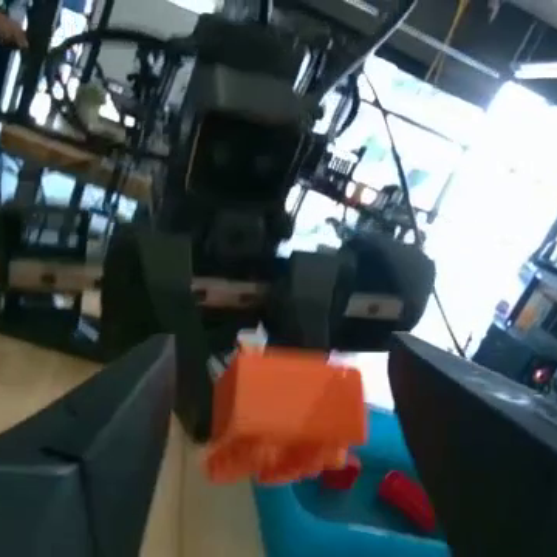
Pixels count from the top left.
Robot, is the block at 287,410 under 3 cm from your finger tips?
yes

